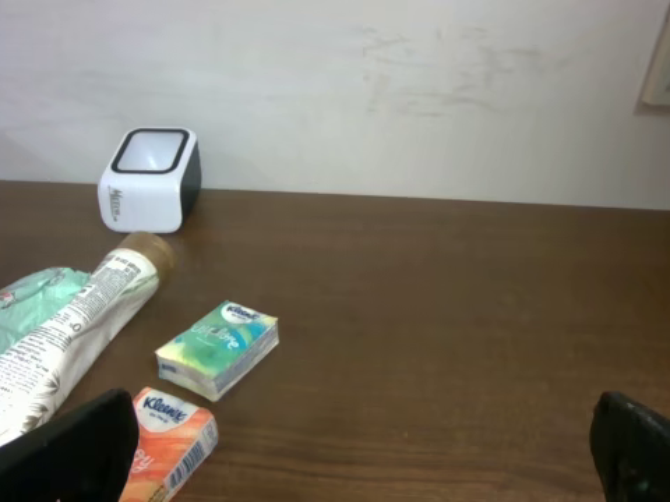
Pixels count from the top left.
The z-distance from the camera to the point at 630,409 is eight centimetres.
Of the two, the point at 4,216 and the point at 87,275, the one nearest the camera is the point at 87,275.
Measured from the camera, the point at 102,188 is fifty centimetres away.
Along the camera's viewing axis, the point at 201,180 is sixty-three centimetres out.
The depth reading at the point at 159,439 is twenty-six centimetres.
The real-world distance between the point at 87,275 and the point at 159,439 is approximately seventeen centimetres.
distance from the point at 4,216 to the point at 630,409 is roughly sixty-six centimetres
